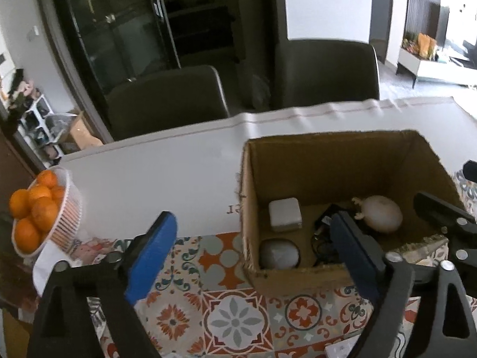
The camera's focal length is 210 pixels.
Estimate how far from the lens the white charger block near (285, 217) is. Reply in plain English. In this image, the depth of the white charger block near (285, 217) is roughly 28.9 cm.
Does the white charger block near (285, 217) fit in 10 cm of space side to side? yes
Guess how far the brown cardboard box near (320, 169) is from the lens. Reply in plain English. The depth of the brown cardboard box near (320, 169) is 27.0 cm.
